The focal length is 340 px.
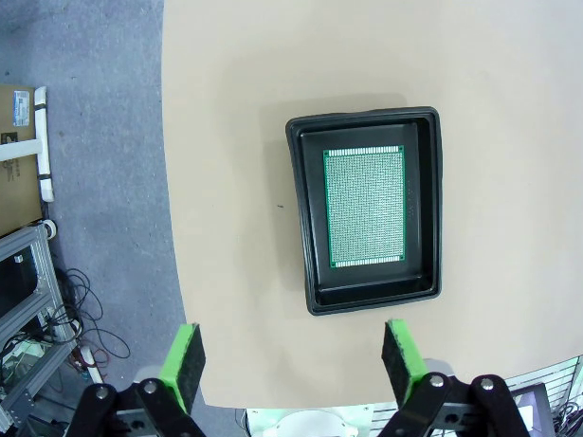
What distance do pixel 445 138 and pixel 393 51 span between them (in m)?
0.100

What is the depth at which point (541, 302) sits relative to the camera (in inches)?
14.34

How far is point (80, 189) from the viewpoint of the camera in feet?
3.947

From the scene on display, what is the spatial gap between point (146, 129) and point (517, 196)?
1.171m

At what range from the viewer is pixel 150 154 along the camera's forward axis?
1168 millimetres

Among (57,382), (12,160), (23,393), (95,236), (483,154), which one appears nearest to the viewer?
(483,154)

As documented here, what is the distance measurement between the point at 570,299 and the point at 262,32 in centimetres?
52.4

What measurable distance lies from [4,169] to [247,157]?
1.224 metres

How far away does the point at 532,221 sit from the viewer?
0.334 meters

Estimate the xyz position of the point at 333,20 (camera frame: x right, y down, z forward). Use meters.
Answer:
(0.039, -0.186, 0.282)

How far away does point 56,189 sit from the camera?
120.1 cm

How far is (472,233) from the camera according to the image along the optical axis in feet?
1.109

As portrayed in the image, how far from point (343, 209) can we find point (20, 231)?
132.2 cm

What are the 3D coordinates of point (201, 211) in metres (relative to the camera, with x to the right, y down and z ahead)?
(-0.090, -0.007, 0.332)

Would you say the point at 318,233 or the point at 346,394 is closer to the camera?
the point at 318,233

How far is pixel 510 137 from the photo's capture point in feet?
1.012

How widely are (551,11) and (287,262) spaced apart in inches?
17.25

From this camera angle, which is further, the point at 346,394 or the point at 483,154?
the point at 346,394

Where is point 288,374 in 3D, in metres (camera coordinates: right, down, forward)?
(-0.004, 0.191, 0.387)

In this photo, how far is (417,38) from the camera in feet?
0.934

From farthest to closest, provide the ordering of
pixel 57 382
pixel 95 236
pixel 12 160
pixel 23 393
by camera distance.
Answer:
pixel 57 382, pixel 95 236, pixel 12 160, pixel 23 393

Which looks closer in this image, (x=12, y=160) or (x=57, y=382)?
(x=12, y=160)

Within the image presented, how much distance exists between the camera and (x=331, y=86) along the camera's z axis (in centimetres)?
30.0
